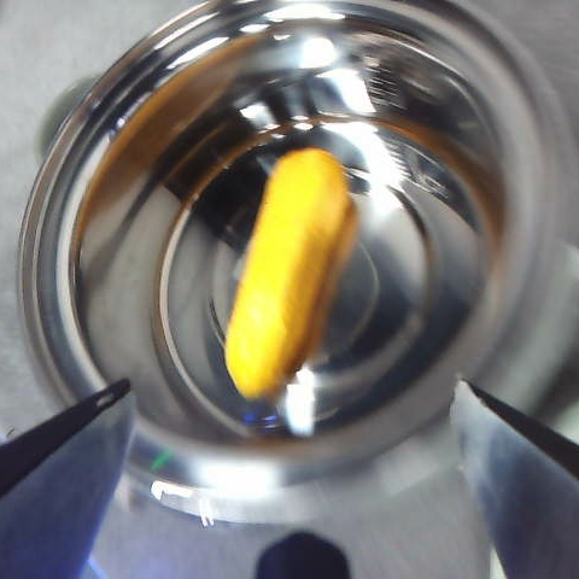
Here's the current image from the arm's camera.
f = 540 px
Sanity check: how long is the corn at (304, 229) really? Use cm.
I'd put the corn at (304, 229) at 13.5 centimetres.

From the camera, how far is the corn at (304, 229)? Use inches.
Estimated at 10.8 inches.

